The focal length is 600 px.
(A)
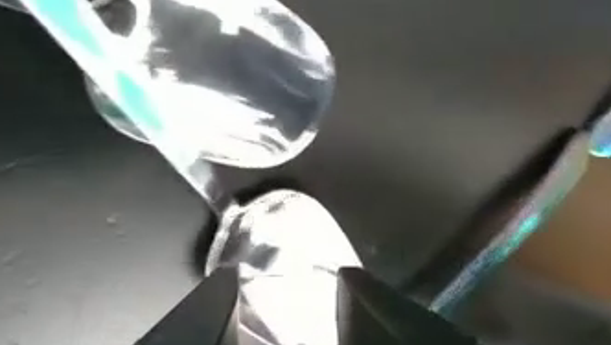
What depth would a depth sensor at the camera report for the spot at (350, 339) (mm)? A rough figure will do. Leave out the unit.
95

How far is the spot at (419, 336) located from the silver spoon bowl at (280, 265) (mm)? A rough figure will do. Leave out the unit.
79

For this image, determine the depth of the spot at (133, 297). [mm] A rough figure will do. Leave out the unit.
140

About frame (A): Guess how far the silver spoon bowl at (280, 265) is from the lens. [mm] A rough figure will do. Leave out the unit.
154

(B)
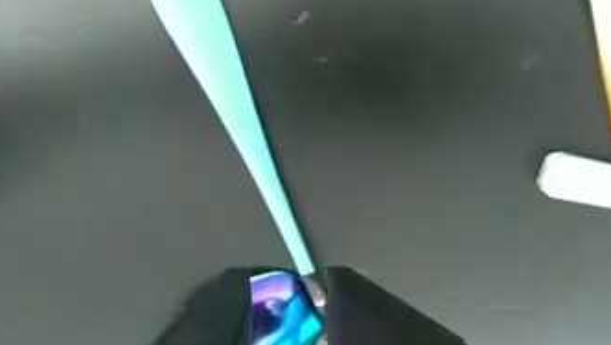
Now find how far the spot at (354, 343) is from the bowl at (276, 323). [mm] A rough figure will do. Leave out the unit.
107

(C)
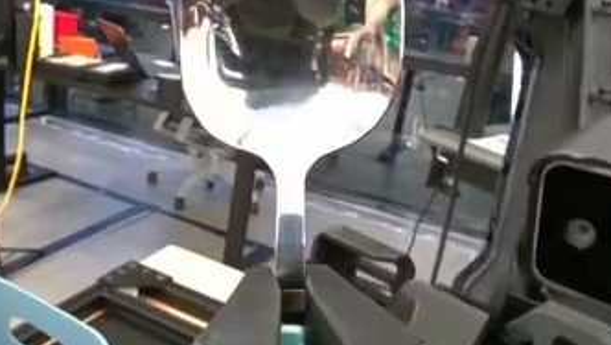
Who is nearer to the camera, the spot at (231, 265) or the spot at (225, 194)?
spot at (231, 265)

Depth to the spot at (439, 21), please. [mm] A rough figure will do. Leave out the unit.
3583

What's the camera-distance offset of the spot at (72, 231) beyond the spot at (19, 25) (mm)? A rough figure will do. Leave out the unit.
544

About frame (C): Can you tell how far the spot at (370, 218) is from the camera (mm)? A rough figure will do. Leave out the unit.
3555

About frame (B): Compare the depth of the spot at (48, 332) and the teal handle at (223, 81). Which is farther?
spot at (48, 332)

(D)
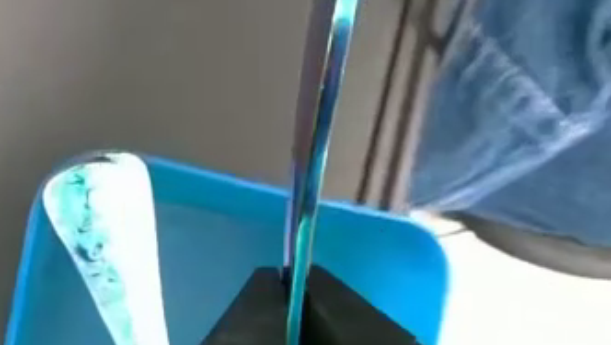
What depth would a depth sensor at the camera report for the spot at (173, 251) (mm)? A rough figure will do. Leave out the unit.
217

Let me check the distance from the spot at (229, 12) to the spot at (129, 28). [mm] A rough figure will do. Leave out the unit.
41

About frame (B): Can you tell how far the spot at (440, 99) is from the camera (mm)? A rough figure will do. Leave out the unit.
172

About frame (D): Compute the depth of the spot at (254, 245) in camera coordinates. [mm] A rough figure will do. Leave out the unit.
232

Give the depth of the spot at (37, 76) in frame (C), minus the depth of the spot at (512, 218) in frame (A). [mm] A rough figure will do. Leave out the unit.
1946

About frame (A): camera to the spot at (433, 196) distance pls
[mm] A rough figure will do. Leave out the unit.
199

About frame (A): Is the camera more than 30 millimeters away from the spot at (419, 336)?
Yes

